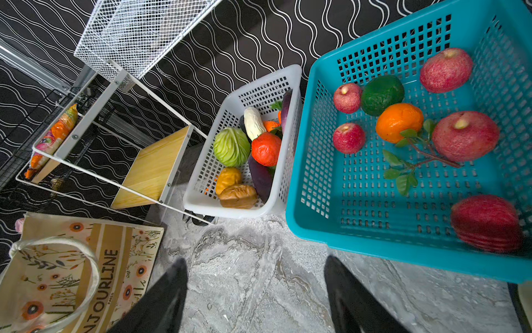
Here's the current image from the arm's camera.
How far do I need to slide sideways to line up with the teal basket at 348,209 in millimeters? 161 mm right
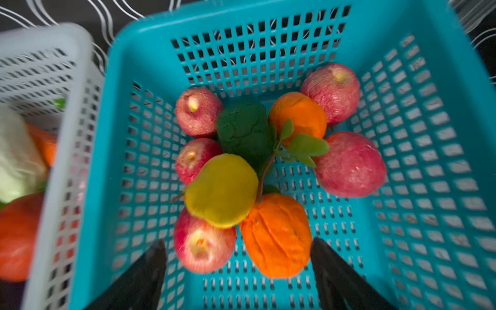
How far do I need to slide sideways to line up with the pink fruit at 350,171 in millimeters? 96 mm right
